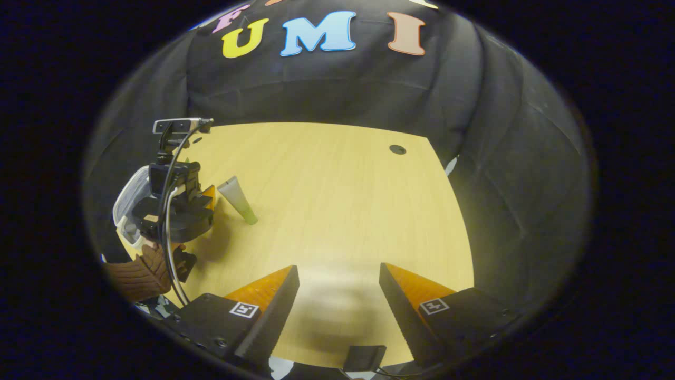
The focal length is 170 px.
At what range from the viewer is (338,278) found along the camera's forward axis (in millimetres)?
241

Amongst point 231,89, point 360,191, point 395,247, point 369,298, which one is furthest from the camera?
point 231,89

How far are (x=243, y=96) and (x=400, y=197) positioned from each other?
3.100 feet

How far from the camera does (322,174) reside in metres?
0.39

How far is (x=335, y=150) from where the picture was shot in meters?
0.45

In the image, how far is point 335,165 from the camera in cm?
41.1

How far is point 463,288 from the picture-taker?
20.6 centimetres

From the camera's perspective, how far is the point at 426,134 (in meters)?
0.63

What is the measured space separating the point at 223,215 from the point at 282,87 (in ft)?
2.28

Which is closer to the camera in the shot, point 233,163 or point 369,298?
point 369,298

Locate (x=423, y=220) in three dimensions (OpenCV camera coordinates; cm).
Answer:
(17.6, 6.1, 31.2)

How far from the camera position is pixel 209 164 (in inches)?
16.79

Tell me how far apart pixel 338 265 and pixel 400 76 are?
75.1cm

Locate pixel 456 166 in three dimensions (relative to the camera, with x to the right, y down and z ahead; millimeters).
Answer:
(527, -139, 604)

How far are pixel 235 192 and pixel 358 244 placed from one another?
0.23 metres

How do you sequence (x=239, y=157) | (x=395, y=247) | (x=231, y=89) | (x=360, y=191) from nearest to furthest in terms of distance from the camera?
(x=395, y=247), (x=360, y=191), (x=239, y=157), (x=231, y=89)

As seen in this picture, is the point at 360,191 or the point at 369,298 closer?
the point at 369,298

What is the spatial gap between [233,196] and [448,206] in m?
0.44

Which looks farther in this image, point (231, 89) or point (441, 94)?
point (231, 89)

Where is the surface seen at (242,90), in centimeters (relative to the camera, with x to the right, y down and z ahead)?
(-51.0, -63.4, 63.3)

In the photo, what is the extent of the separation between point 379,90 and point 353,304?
77.6cm

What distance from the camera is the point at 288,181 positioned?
0.38m

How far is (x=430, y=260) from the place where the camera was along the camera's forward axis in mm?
255
